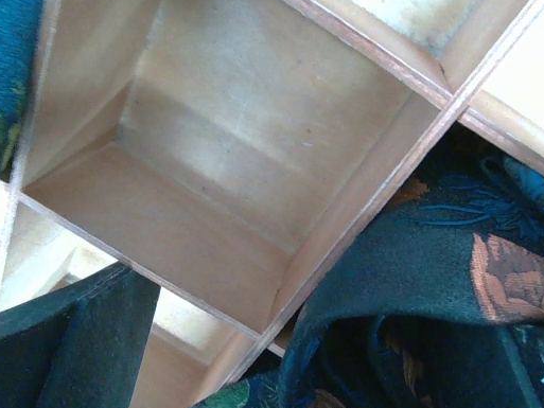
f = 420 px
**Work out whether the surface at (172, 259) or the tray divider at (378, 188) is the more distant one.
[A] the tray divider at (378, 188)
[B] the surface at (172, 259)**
B

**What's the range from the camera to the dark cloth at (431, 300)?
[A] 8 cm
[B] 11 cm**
A

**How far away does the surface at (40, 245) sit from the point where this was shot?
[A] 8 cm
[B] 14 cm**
B

